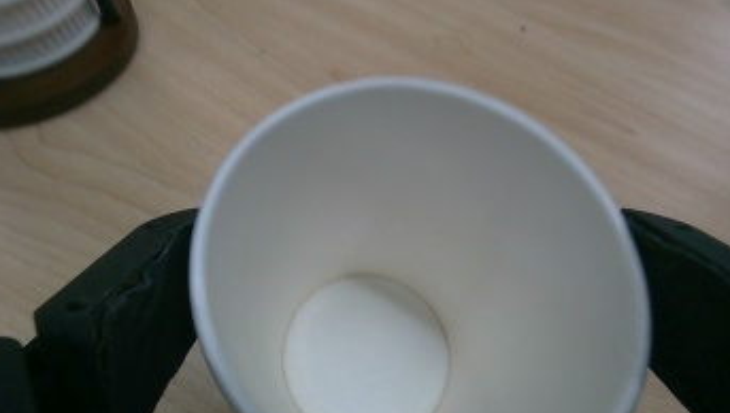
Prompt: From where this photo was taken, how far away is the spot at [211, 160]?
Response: Around 0.193 metres

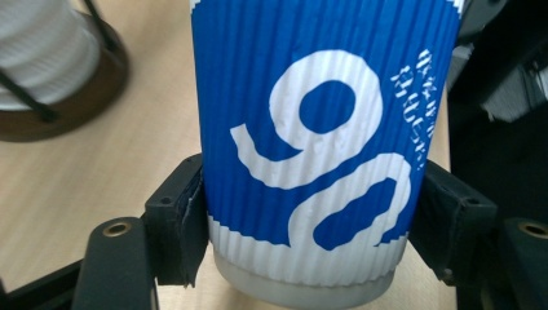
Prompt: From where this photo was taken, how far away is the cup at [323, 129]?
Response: Around 0.055 metres

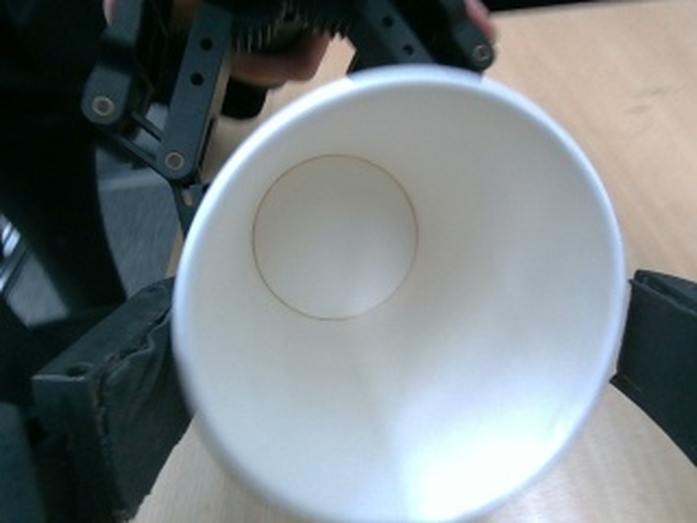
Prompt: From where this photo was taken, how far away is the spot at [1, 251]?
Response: Around 1.112 metres

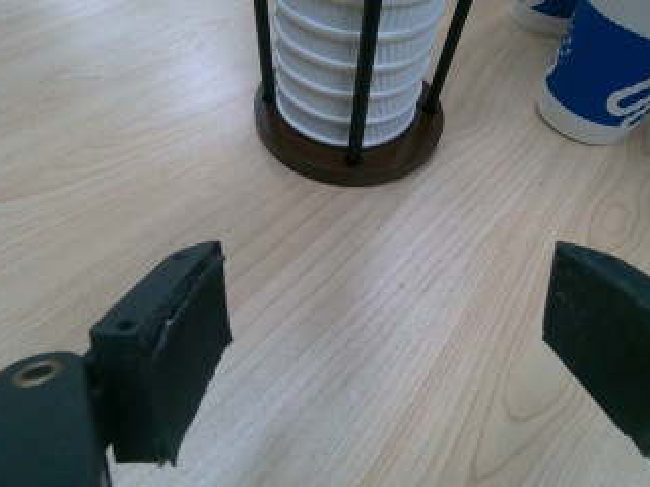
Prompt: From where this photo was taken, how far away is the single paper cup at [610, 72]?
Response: Around 0.224 metres

